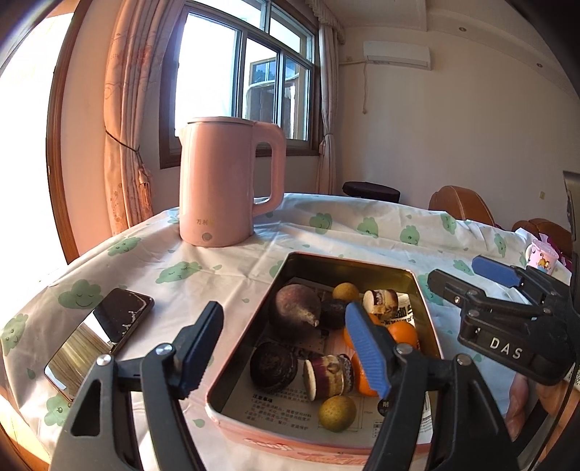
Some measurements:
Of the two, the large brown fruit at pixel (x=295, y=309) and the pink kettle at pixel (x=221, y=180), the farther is the pink kettle.
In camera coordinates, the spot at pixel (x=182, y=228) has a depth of 14.1 in.
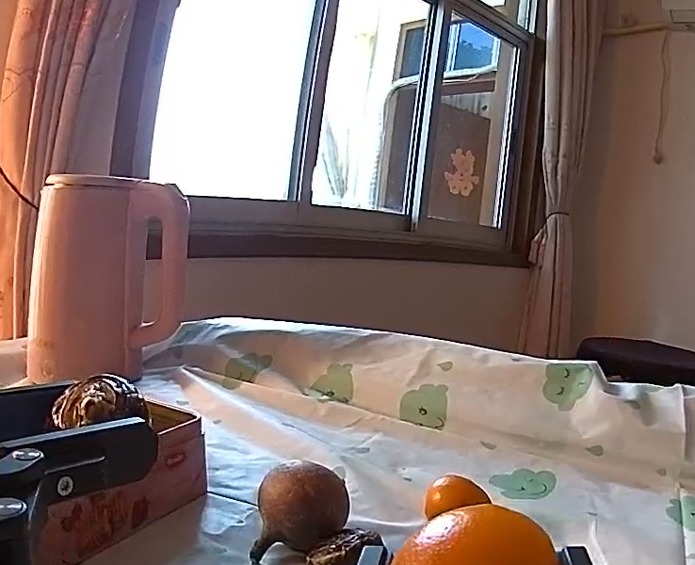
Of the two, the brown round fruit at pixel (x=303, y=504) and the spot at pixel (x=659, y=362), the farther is the spot at pixel (x=659, y=362).
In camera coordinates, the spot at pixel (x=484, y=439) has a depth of 17.3 in.
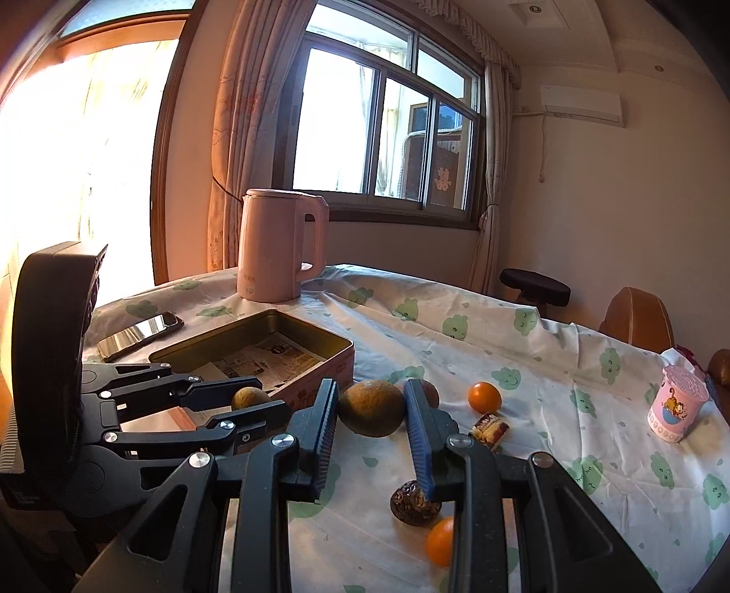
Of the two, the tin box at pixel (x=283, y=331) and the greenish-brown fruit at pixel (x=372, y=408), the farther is the tin box.
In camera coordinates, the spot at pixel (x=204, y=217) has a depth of 37.5 in.
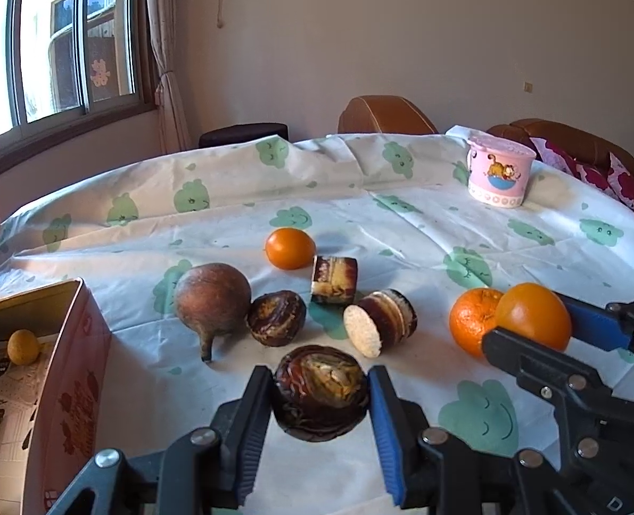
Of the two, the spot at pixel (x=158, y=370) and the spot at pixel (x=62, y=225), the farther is the spot at pixel (x=62, y=225).
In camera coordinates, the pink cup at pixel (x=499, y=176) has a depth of 14.7 in.
